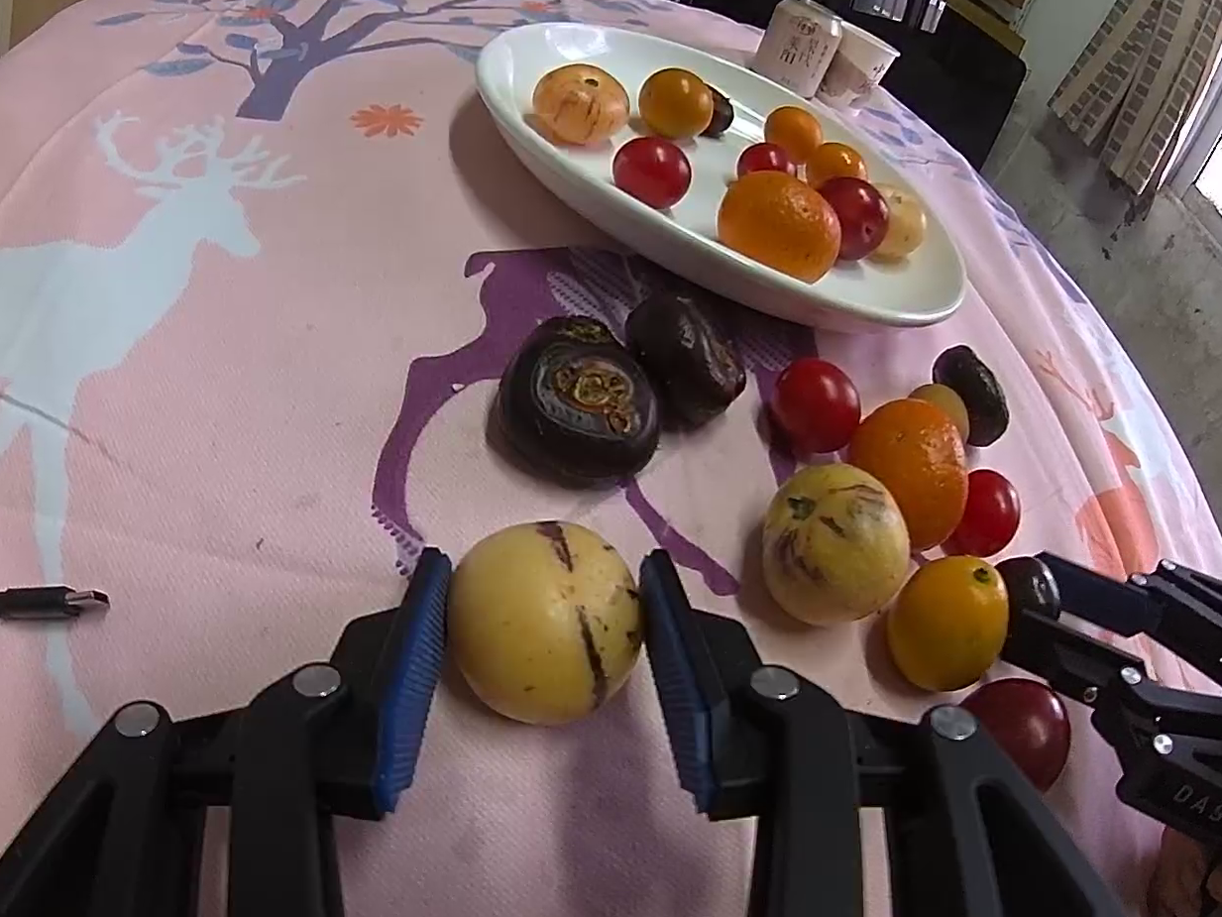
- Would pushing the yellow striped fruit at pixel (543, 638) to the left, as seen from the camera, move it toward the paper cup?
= no
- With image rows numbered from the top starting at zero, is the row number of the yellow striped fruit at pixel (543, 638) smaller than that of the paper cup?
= no
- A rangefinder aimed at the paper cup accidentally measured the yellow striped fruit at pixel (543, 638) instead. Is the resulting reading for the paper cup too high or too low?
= too low
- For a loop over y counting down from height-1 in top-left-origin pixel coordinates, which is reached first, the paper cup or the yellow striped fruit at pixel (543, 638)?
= the yellow striped fruit
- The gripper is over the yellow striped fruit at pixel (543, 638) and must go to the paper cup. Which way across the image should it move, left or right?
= right
